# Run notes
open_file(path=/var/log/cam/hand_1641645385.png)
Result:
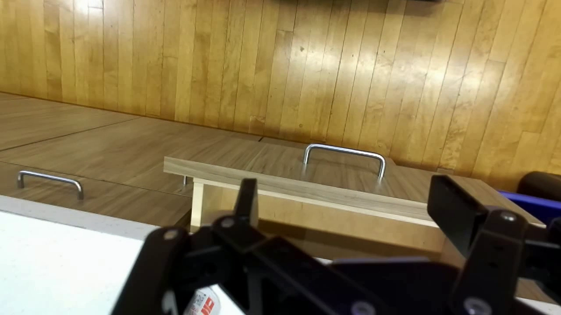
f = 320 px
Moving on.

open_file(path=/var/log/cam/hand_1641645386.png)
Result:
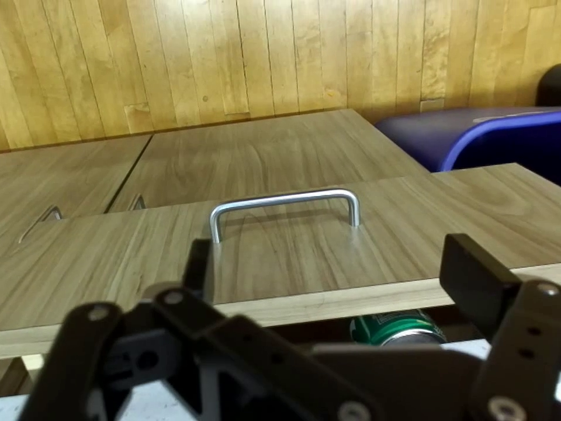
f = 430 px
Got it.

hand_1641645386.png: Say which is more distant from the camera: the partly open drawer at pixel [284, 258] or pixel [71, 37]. pixel [71, 37]
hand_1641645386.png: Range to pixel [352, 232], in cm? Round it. 33 cm
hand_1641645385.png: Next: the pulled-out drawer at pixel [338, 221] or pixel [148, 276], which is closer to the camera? pixel [148, 276]
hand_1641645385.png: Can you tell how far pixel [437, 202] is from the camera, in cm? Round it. 15 cm
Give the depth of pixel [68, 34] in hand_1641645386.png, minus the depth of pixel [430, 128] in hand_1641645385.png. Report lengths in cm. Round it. -23 cm
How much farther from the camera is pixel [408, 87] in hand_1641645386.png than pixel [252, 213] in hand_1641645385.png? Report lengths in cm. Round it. 90 cm
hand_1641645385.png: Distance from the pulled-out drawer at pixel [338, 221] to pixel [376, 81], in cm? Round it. 78 cm
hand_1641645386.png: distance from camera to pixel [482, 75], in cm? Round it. 104 cm
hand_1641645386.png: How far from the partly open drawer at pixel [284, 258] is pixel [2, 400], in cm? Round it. 19 cm
